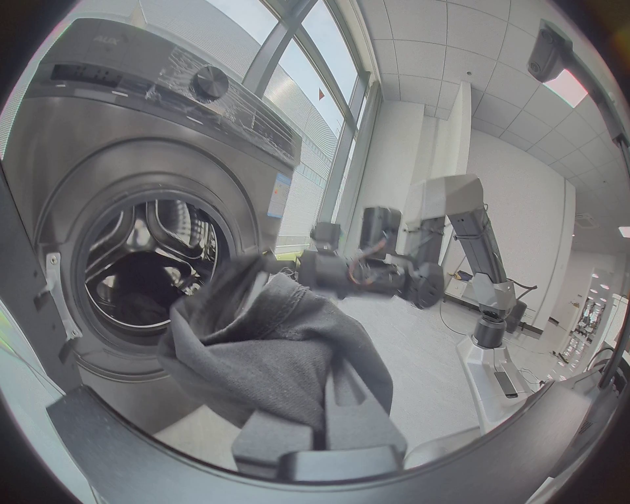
1. Give the depth of pixel (215,132) relative to the camera.
(a) 0.392 metres
(b) 0.067 metres
(c) 0.121 metres
(d) 0.218 metres
d
2. Which of the two, pixel (392,129) or pixel (224,244), is further from the camera?
(a) pixel (392,129)
(b) pixel (224,244)
a
3. How much distance lies between pixel (392,129) and pixel (228,156), point to point?
(a) 2.007 metres
(b) 2.823 metres
b
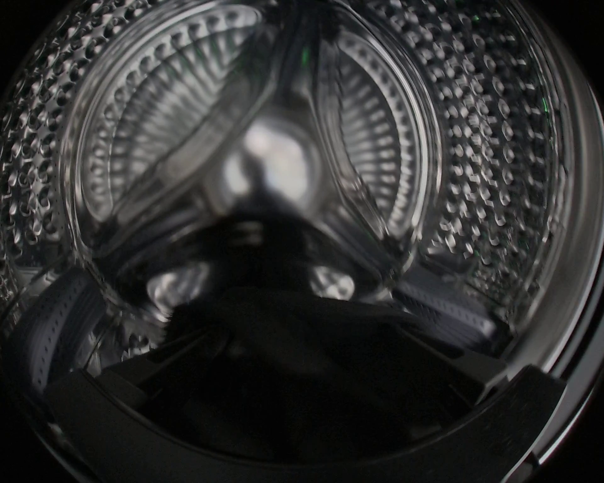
4. Give the depth of pixel (415,221) relative to the camera.
(a) 0.235 metres
(b) 0.141 metres
a
5. How much distance lies between pixel (371,271) and pixel (432,223), point to point?
(a) 0.077 metres
(b) 0.127 metres
(c) 0.047 metres
b
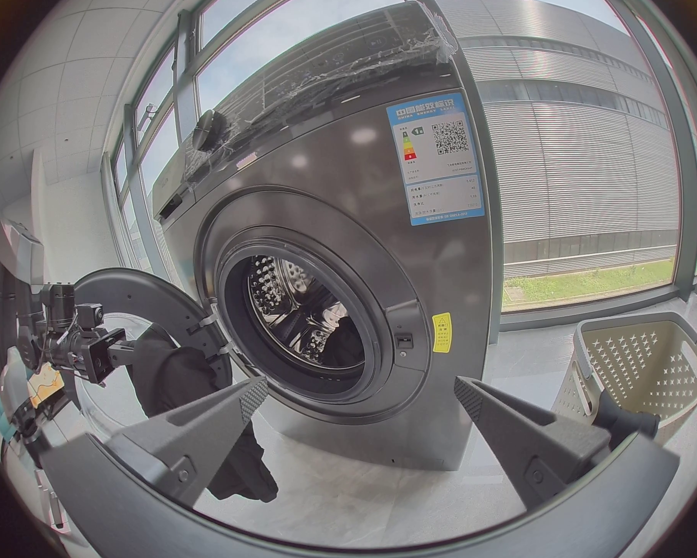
6. Give the depth of pixel (457,220) relative to the camera.
(a) 0.044 metres
(b) 0.083 metres
(c) 0.156 metres
c
7. How much distance lies between pixel (346,113) and pixel (501,141), point to point?
(a) 0.731 metres
(b) 1.219 metres
a
